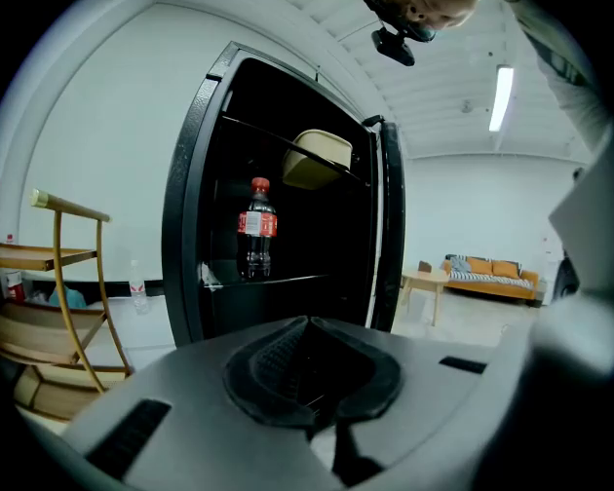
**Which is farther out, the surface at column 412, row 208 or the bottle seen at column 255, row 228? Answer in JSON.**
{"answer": "surface at column 412, row 208"}

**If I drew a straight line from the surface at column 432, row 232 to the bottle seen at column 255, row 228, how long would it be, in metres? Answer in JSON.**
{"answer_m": 3.6}

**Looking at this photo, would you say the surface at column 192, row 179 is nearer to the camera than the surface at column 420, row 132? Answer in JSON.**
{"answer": true}

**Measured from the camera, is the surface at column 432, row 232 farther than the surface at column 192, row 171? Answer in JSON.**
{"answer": true}

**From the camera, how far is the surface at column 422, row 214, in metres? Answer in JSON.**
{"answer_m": 2.6}

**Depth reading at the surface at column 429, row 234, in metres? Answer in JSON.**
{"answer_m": 2.6}

